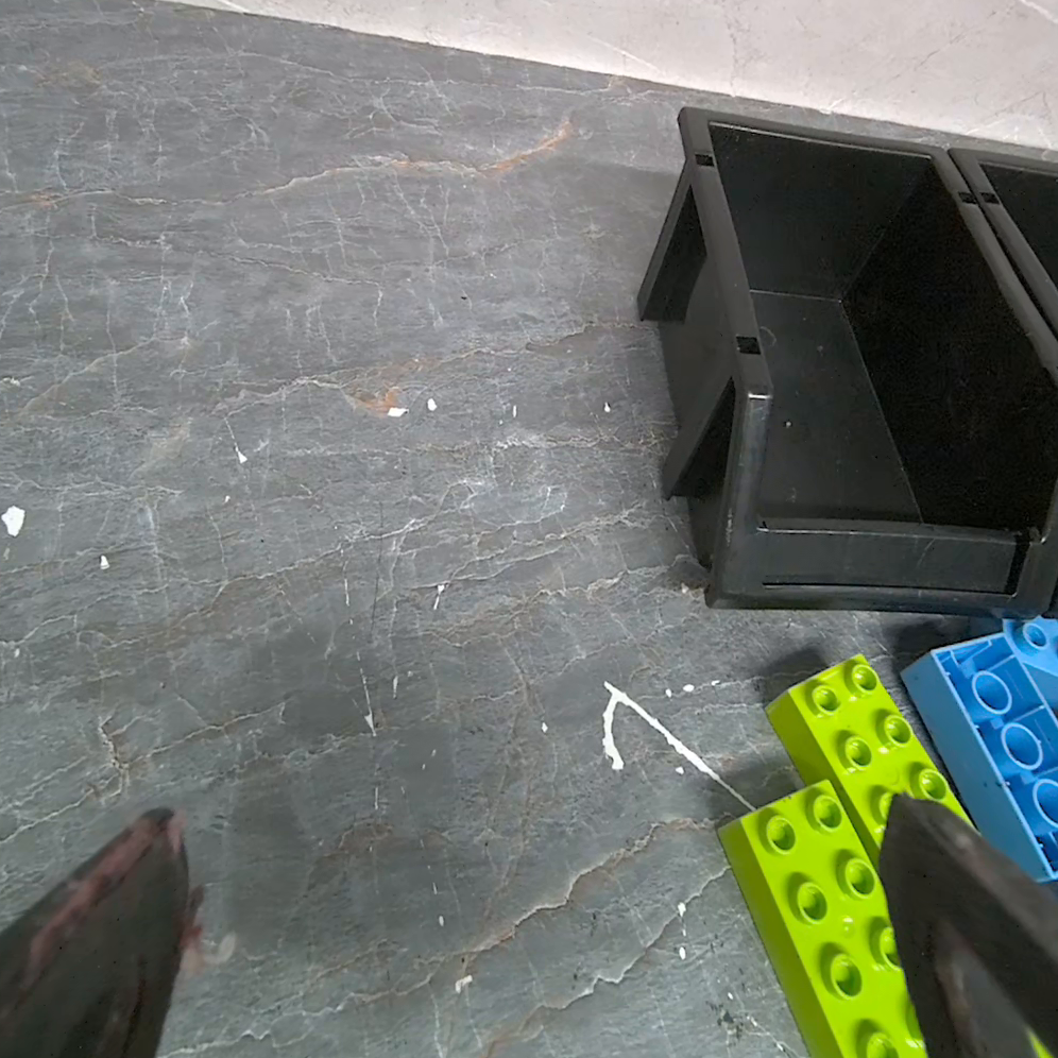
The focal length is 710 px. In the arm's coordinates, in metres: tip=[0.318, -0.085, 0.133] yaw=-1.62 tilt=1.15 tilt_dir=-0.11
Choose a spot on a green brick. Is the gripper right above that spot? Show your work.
Green brick: at (803, 869)
Where the gripper would land: (470, 975)
Offset right in the picture ~ 0.089 m
Offset up in the picture ~ 0.021 m
Picture right, in the arm's axes = (cos(yaw), sin(yaw)) = (cos(-1.62), sin(-1.62)) = (-0.049, -0.999)
Picture up, in the arm's axes = (-sin(yaw), cos(yaw)) = (0.999, -0.049)
Move = offset right * picture right + offset up * picture up = 0.089 * (-0.049, -0.999) + 0.021 * (0.999, -0.049) = (0.017, -0.090) m
Goal = tip + move = (0.318, -0.085) + (0.017, -0.090) = (0.335, -0.175) m
Distance to move = sqrt(0.017**2 + (-0.090)**2) = 0.092 m
Lined up (within 0.02 m)? 0.092 >= 0.02, so no
